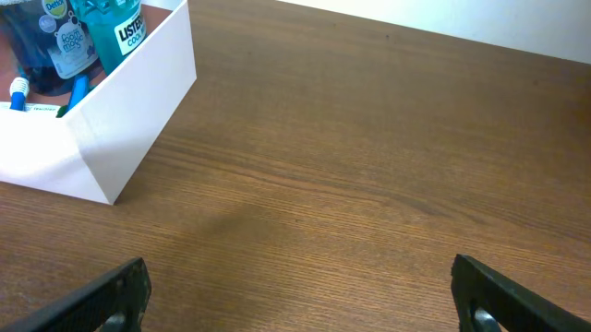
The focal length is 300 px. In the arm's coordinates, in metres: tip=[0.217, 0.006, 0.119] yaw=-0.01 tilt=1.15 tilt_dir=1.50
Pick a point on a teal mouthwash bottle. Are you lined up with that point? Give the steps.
Teal mouthwash bottle: at (112, 17)
Spot straight below the gripper: below the picture
Error right in the picture ≈ -0.141 m
Error up in the picture ≈ 0.201 m
Picture right, in the arm's axes = (cos(yaw), sin(yaw)) = (cos(-0.01), sin(-0.01)) = (1.000, -0.010)
Picture up, in the arm's axes = (-sin(yaw), cos(yaw)) = (0.010, 1.000)
Move = error right × picture right + error up × picture up = -0.141 × (1.000, -0.010) + 0.201 × (0.010, 1.000) = (-0.139, 0.202) m
Target = tip + move = (0.217, 0.006) + (-0.139, 0.202) = (0.078, 0.208) m
Length of the move = √((-0.139)² + 0.202²) = 0.245 m
Lined up (within 0.02 m)? 0.245 ≥ 0.02, so no
